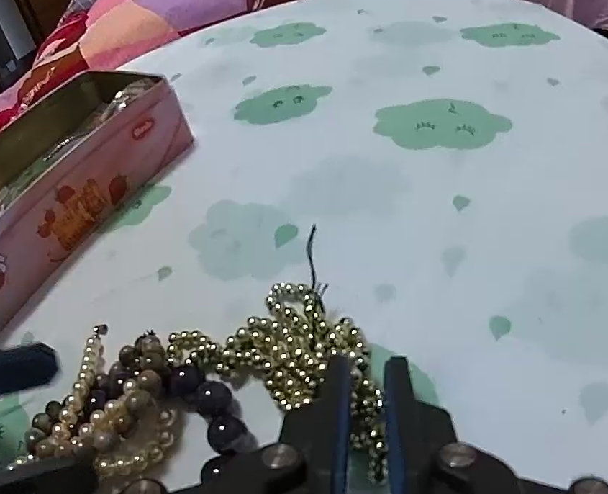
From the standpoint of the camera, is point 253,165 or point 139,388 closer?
point 139,388

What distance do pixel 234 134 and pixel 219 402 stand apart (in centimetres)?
17.8

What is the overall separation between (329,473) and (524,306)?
9.5 centimetres

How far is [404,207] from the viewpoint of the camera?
0.606 feet

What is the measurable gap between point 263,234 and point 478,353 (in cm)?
10.7

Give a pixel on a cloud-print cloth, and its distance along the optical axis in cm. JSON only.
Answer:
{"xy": [516, 214], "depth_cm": 16.2}

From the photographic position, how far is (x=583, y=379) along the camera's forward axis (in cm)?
11.0

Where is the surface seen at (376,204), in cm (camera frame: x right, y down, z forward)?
(3.2, -1.8, 19.0)

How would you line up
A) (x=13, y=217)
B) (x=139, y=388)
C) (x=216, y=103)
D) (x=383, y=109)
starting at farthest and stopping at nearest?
(x=216, y=103) > (x=383, y=109) > (x=13, y=217) > (x=139, y=388)

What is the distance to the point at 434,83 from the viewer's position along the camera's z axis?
0.797 ft

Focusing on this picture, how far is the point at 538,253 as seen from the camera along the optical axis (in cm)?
14.7

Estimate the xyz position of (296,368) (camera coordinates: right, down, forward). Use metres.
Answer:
(-0.003, 0.040, 0.142)

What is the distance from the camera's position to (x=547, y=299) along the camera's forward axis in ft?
0.439

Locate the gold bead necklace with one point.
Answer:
(301, 351)

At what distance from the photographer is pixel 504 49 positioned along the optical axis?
251mm

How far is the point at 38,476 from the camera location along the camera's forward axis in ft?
0.317

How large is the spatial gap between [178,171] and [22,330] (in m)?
0.131

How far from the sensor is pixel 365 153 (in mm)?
217

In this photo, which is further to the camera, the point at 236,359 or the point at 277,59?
the point at 277,59
